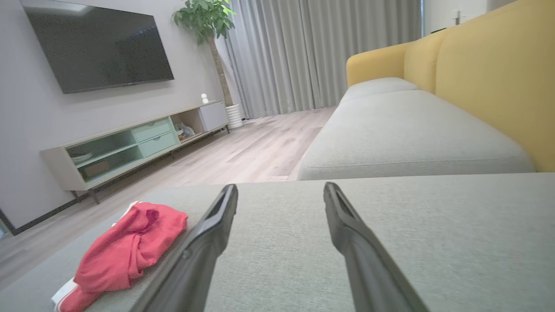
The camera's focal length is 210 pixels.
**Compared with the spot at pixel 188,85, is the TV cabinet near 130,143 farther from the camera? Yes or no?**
No

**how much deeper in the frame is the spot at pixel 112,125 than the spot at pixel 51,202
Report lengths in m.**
0.44

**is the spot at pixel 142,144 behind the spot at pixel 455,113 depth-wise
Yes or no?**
Yes

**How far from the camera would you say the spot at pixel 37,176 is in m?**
1.56

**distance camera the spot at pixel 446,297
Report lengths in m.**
0.18

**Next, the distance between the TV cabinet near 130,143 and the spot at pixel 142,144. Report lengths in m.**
0.11

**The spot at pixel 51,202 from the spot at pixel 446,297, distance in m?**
2.45

